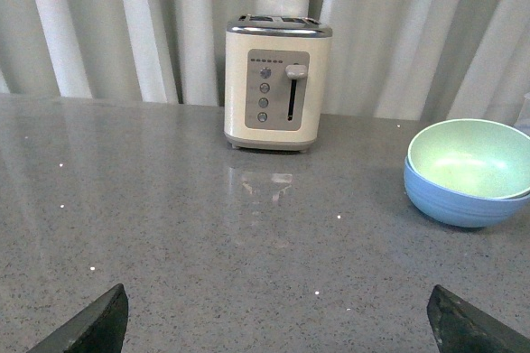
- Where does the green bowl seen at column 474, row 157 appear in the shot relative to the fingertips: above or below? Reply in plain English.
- In the shot, the green bowl seen at column 474, row 157 is above the fingertips.
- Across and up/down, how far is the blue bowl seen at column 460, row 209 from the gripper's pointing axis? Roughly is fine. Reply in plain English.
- The in-plane displacement from the gripper axis to the blue bowl seen at column 460, row 209 amounts to 23 centimeters right and 11 centimeters down.
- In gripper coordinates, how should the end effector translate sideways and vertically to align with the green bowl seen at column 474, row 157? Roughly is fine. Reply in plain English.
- The sideways and vertical offset from the gripper's axis to the green bowl seen at column 474, row 157 is 28 centimeters right and 8 centimeters down.
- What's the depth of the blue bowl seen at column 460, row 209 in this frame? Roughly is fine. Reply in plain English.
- In camera coordinates, the blue bowl seen at column 460, row 209 has a depth of 39 centimeters.
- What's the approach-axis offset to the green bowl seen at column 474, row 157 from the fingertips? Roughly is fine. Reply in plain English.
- Ignoring sideways offset, the green bowl seen at column 474, row 157 is ahead of the fingertips along the gripper's pointing direction by 34 centimeters.
